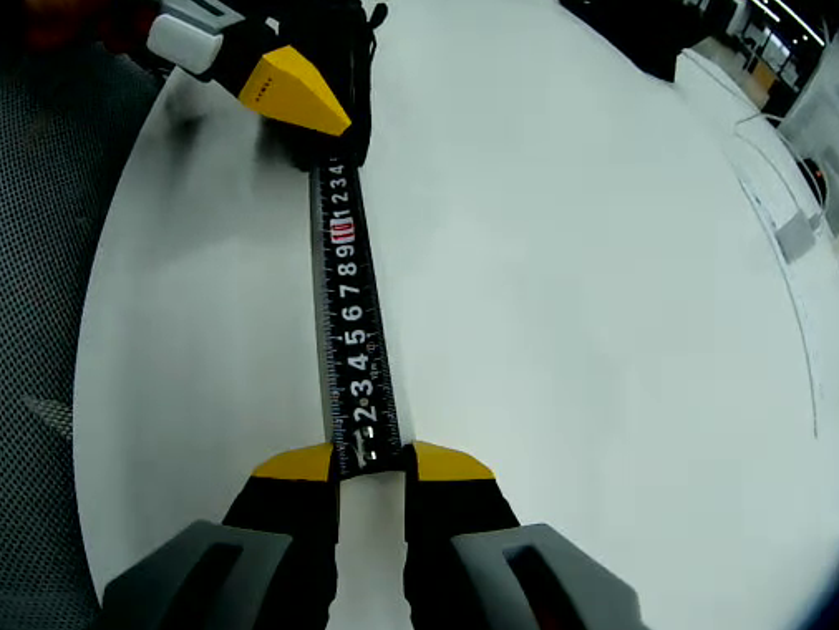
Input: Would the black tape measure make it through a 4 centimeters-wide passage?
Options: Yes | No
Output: Yes
